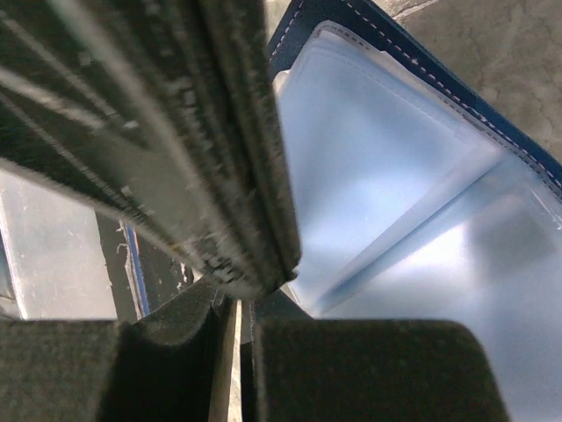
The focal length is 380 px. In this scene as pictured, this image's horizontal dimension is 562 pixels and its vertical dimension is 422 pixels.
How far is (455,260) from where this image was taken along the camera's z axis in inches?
4.68

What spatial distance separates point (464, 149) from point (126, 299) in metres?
0.27

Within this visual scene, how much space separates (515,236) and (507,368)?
0.124 ft

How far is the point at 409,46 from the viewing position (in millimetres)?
120

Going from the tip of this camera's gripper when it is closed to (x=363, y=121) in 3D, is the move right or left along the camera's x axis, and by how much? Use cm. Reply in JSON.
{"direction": "right", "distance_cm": 4.1}

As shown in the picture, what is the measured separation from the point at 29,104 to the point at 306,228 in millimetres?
106

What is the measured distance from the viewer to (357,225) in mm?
134

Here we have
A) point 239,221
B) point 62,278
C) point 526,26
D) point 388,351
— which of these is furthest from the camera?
point 62,278

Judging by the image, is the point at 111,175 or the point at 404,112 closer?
the point at 111,175

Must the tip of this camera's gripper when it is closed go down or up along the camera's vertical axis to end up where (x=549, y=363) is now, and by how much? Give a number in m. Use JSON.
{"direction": "down", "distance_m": 0.023}

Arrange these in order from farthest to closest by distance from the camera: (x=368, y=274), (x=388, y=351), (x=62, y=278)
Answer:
(x=62, y=278) > (x=368, y=274) > (x=388, y=351)

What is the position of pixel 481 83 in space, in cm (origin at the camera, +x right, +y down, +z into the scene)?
(5.9, -3.8, 11.6)

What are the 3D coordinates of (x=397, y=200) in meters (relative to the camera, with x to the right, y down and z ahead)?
(0.036, -0.003, 0.123)

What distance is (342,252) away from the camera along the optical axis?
14.2cm

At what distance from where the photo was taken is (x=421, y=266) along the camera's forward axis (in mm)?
125

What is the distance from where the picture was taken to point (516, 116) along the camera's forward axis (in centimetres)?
11.2

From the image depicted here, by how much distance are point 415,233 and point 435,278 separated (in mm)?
15

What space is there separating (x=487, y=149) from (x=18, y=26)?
11.0 cm

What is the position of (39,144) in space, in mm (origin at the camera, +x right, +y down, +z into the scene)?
(-42, -12, 63)

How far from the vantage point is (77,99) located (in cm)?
4.7

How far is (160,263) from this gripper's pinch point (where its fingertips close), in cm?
13.2

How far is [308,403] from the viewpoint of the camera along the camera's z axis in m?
0.03

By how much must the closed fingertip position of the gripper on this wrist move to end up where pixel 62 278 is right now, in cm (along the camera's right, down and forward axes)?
(-23.1, 5.8, 26.5)

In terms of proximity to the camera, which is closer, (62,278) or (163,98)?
(163,98)

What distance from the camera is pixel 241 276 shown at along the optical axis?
7.0 cm

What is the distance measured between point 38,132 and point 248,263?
4.3cm

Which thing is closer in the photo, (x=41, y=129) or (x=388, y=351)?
(x=388, y=351)
